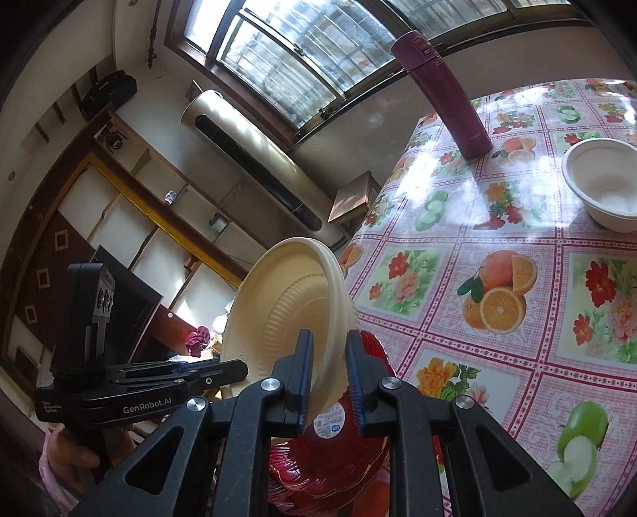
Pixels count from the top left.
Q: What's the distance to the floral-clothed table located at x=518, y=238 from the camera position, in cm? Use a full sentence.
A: The distance from the camera to the floral-clothed table located at x=518, y=238 is 19.3 centimetres.
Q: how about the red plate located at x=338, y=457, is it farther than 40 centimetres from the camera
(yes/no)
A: no
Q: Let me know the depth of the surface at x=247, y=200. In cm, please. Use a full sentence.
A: The distance from the camera to the surface at x=247, y=200 is 198.8 centimetres.
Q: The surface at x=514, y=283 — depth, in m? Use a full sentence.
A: The surface at x=514, y=283 lies at roughly 0.175 metres from the camera.
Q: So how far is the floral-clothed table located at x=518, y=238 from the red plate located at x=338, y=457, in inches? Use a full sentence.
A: The real-world distance between the floral-clothed table located at x=518, y=238 and the red plate located at x=338, y=457 is approximately 11.0 inches.
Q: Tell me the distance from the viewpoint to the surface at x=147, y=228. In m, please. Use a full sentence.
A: The surface at x=147, y=228 has a depth from the camera of 1.549 metres.
